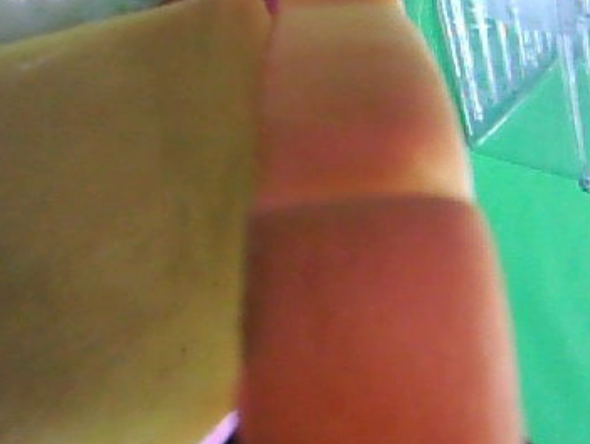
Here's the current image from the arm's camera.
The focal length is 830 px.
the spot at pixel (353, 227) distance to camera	6.5 cm.
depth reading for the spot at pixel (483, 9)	25.5 cm.
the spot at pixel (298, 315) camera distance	6.1 cm.
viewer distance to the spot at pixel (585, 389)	39.4 cm.
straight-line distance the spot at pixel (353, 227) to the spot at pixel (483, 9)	20.9 cm.
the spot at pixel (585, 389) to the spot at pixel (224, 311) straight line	29.1 cm.
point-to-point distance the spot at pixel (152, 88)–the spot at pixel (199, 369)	5.2 cm.
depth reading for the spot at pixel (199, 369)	15.3 cm.
